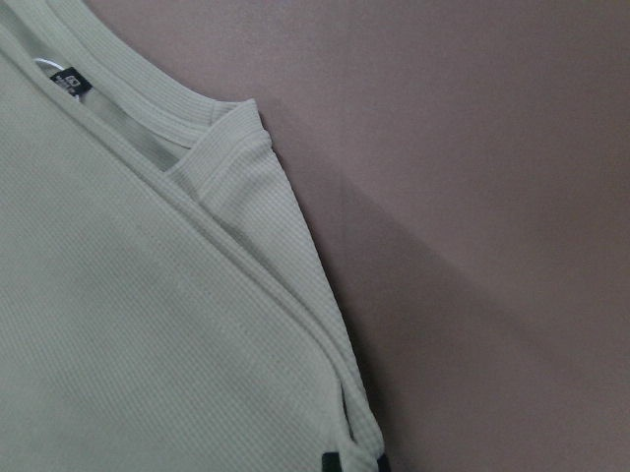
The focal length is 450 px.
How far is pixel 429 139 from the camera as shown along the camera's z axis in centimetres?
20.1

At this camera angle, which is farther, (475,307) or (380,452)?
(475,307)

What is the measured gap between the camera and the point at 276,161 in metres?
0.21

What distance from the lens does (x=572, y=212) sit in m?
0.19

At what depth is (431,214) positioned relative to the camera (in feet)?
0.65

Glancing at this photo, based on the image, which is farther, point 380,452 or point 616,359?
point 616,359

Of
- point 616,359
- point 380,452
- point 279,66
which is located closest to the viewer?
point 380,452

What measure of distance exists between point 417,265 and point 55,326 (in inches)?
6.57

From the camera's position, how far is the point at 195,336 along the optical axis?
0.19 meters

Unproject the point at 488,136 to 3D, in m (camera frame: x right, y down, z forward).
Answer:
(0.075, -0.043, 0.198)

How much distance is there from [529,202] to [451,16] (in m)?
0.09

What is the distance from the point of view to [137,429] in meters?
0.19

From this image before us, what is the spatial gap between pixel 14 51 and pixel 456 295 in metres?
0.25

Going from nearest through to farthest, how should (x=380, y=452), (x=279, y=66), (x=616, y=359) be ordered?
1. (x=380, y=452)
2. (x=616, y=359)
3. (x=279, y=66)

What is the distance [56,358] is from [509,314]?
200 millimetres

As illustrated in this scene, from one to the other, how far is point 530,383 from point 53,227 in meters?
0.23

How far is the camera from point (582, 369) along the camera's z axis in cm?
18.5

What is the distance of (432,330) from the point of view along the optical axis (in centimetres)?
19.5

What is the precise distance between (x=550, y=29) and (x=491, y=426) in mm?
173

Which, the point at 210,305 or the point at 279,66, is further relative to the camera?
the point at 279,66

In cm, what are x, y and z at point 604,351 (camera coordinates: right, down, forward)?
(11.7, 4.8, 18.4)

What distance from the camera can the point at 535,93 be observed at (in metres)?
0.20

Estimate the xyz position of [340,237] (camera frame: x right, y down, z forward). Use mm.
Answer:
(11, 1, 204)
